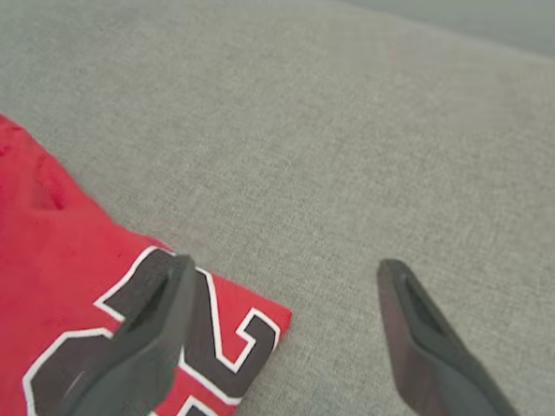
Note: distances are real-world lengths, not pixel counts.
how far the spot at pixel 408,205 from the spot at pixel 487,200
4.1 cm or so.

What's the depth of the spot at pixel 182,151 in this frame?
Roughly 26.3 cm.

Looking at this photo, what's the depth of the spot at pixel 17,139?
About 23.6 cm from the camera.

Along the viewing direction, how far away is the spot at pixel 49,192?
Roughly 22.7 cm from the viewpoint.

